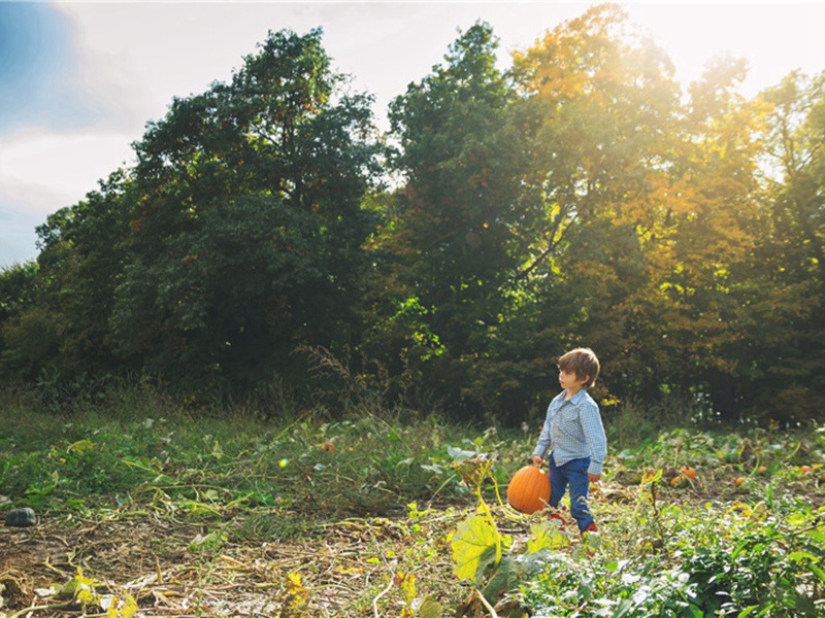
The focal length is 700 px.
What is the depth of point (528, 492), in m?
4.121
